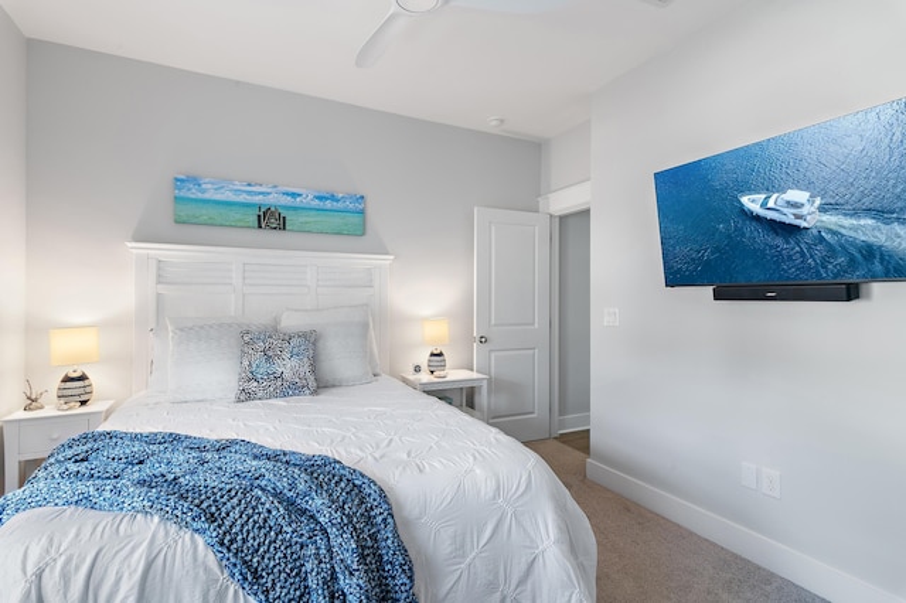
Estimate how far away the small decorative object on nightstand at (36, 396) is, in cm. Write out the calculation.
Edge pixels: (26, 377), (26, 411)
Actual size ≈ 18.6 cm
Apparent size = 411 − 377 = 34 px
Focal length ≈ 430 px
Distance = focal length × actual size ÷ apparent size = 430 × 18.6 ÷ 34 = 235.2 cm
